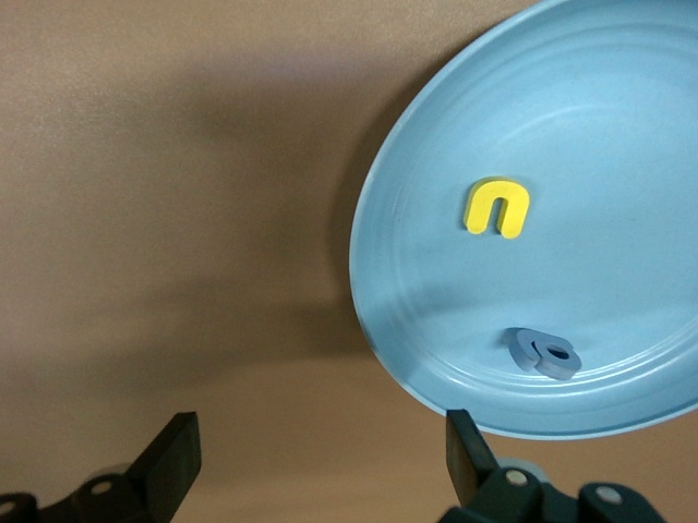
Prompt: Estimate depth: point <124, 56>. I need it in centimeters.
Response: Depth: 16.1 cm.

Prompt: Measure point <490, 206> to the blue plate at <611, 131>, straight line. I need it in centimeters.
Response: Approximately 5.4 cm.

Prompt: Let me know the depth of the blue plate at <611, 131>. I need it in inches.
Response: That's 6.4 in.

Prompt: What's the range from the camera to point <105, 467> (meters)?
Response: It's 0.270 m away.

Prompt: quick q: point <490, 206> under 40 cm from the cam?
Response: yes

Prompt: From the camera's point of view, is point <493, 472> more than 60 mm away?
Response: yes

